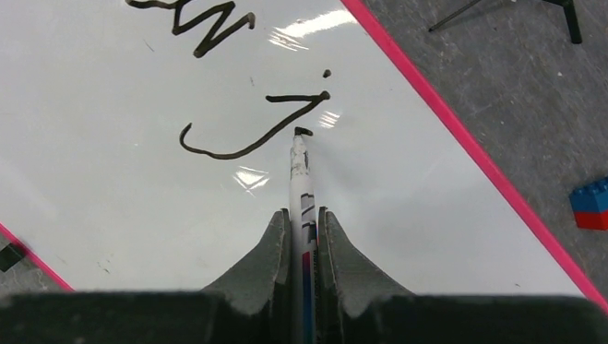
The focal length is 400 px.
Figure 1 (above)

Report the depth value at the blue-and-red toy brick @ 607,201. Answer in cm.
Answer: Approximately 40.5cm
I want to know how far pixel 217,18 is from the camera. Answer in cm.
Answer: Approximately 17.9cm
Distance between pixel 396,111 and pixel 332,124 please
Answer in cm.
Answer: Approximately 3.0cm
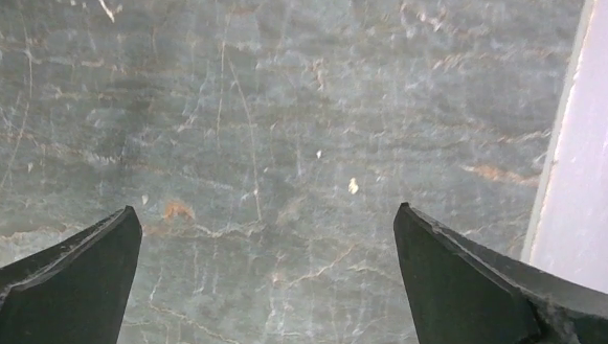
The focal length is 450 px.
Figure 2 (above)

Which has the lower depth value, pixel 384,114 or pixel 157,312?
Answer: Pixel 157,312
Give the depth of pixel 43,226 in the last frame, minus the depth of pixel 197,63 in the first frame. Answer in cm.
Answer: 7.6cm
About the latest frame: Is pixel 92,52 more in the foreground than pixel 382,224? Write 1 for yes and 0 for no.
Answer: 1
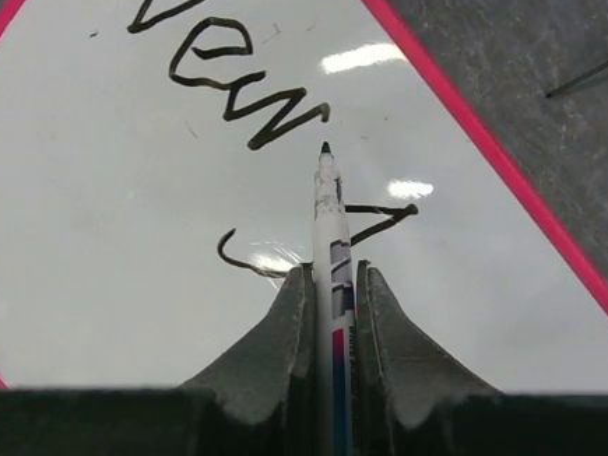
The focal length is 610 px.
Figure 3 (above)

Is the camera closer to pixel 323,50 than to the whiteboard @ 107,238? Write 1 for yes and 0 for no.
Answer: 1
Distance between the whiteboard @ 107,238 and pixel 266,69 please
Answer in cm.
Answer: Approximately 10.8cm
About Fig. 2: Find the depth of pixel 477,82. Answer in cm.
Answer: Approximately 37.0cm
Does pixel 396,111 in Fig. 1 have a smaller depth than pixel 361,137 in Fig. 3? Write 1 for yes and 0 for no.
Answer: 1
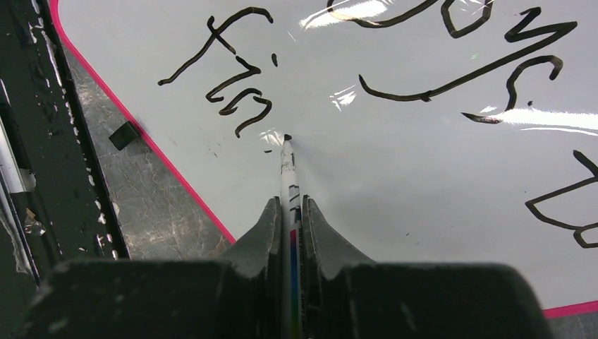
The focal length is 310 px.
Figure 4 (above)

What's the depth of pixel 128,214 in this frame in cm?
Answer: Approximately 25.8cm
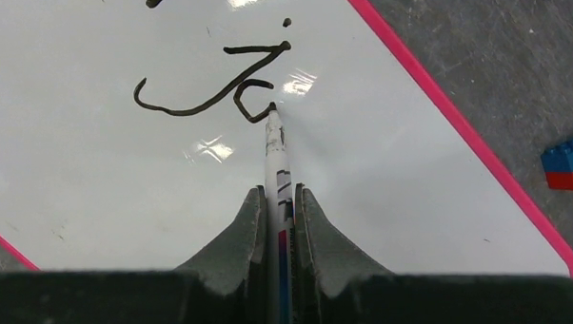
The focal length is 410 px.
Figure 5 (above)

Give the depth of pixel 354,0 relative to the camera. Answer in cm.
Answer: Approximately 16.0cm
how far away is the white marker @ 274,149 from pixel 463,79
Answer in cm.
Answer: Approximately 32.4cm
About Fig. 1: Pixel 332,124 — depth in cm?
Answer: Approximately 18.5cm
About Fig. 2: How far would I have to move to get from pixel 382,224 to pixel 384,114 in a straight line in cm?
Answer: Approximately 8.1cm
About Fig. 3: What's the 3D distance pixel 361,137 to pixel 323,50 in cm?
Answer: Approximately 3.2cm
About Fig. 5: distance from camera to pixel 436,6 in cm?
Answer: Approximately 40.3cm
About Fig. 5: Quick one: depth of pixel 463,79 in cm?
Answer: Approximately 41.2cm
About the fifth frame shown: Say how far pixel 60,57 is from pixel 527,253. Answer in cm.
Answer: Approximately 24.5cm
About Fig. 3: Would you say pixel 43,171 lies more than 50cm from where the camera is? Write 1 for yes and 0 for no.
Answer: 0
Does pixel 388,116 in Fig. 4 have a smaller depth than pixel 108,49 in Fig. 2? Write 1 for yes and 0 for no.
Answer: 1
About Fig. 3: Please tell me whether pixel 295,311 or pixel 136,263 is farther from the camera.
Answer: Pixel 136,263
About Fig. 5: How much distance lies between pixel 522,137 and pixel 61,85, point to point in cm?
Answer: Approximately 42.8cm
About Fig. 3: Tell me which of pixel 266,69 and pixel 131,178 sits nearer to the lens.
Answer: Pixel 266,69
